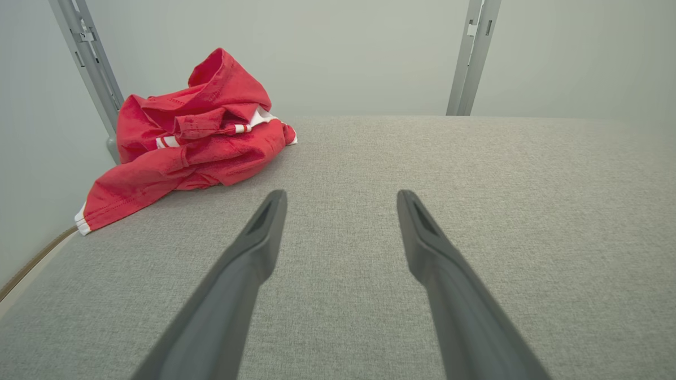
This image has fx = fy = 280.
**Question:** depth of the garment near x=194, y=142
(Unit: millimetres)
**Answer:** 272

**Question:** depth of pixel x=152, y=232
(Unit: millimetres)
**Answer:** 275

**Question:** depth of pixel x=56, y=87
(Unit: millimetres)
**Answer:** 550

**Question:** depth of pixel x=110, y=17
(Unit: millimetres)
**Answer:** 663

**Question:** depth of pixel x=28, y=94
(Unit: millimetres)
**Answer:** 493

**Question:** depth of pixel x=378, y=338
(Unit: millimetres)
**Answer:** 200

